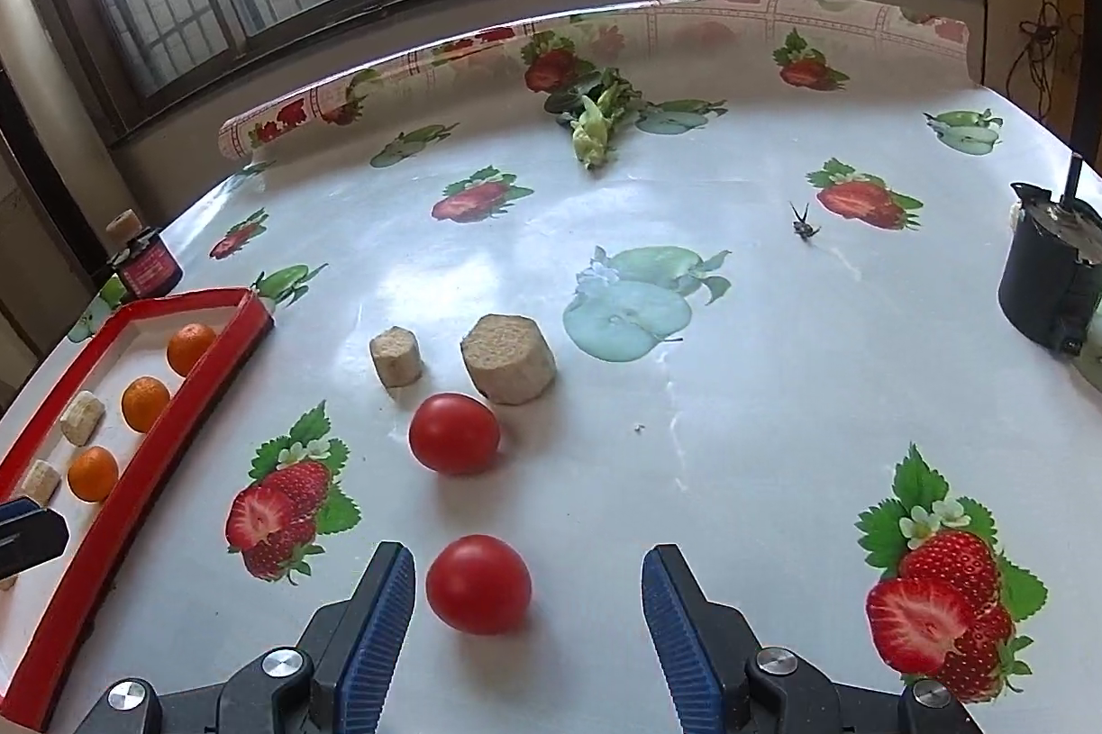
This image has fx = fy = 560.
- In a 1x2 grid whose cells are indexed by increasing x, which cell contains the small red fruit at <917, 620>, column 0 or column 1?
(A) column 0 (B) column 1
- B
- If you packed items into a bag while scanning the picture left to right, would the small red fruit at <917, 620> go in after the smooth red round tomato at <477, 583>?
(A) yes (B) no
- A
